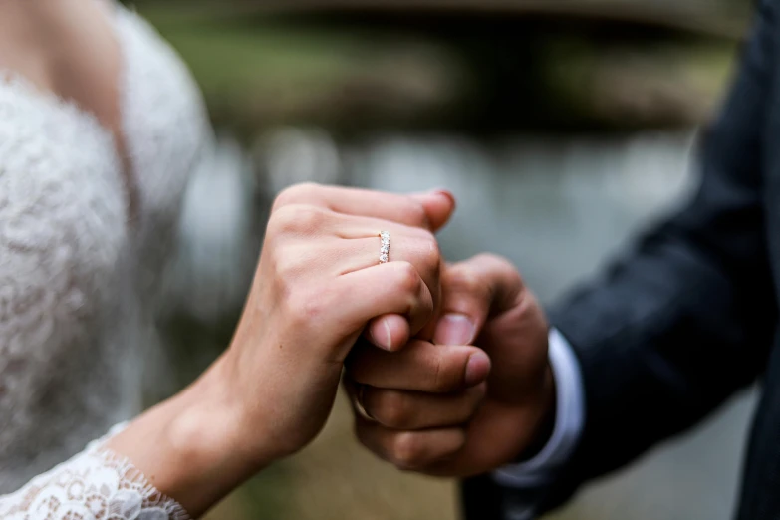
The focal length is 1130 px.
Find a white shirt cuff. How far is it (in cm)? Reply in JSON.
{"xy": [563, 422], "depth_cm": 54.2}
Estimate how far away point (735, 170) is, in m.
0.576
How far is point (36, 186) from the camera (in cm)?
48.0
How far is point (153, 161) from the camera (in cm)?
56.8
